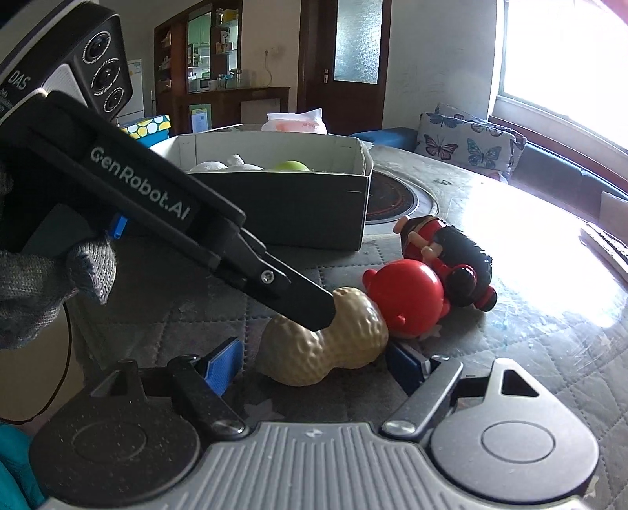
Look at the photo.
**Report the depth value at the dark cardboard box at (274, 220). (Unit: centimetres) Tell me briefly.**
Roughly 24.8 cm.

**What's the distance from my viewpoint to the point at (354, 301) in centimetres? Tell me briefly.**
About 13.5 cm from the camera.

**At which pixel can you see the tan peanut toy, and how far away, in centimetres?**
(326, 345), 12.9 cm

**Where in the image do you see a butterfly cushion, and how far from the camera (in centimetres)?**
(466, 141), 136.9 cm

